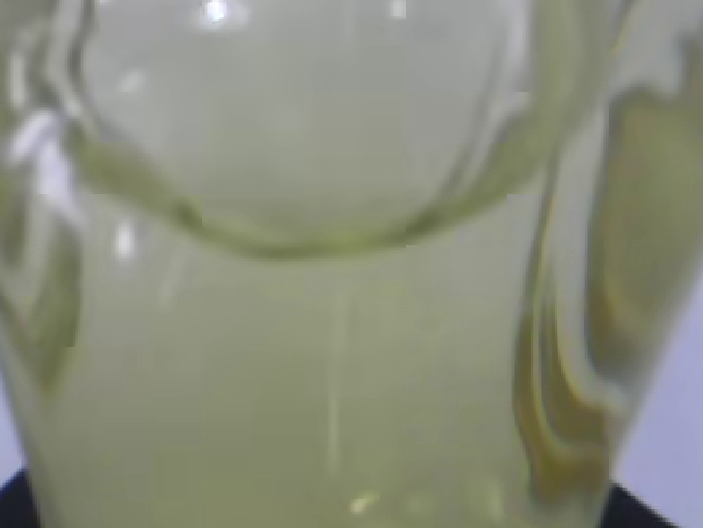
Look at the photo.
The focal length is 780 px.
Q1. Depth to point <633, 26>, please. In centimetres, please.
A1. 22.3 cm

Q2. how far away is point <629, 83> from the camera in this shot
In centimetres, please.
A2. 22.5 cm

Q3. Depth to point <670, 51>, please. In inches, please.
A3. 8.7 in

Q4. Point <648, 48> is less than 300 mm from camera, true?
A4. Yes

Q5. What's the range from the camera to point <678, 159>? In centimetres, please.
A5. 22.2 cm

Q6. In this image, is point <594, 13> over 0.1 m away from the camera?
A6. Yes

